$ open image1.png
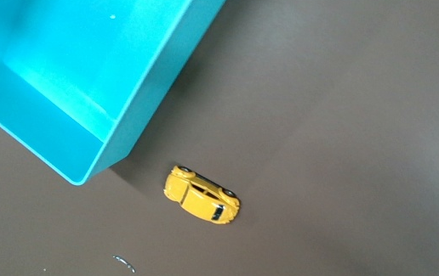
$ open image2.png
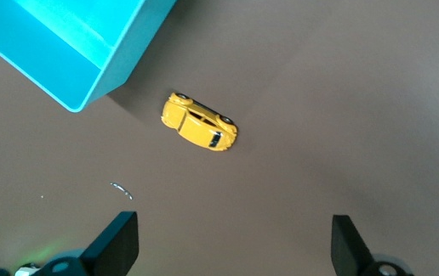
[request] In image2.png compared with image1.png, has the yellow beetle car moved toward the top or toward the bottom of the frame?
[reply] Toward the top
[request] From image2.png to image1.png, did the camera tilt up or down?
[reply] Up
